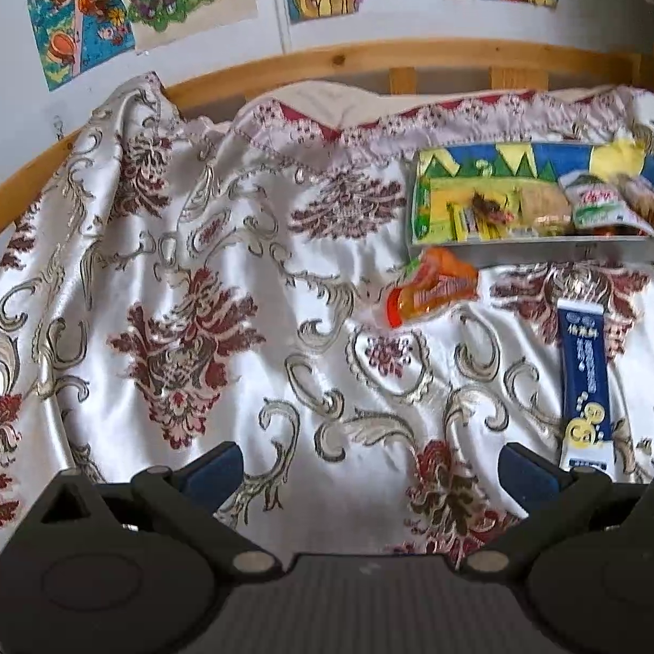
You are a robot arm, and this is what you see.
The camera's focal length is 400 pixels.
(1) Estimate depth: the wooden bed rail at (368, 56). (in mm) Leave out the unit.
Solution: 567
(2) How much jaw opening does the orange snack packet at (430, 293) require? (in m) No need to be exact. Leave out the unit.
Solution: 0.05
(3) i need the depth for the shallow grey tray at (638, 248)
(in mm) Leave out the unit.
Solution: 343
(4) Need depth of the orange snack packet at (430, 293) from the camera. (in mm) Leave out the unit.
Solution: 340
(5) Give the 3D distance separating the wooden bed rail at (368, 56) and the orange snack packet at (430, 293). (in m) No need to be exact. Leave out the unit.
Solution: 0.52
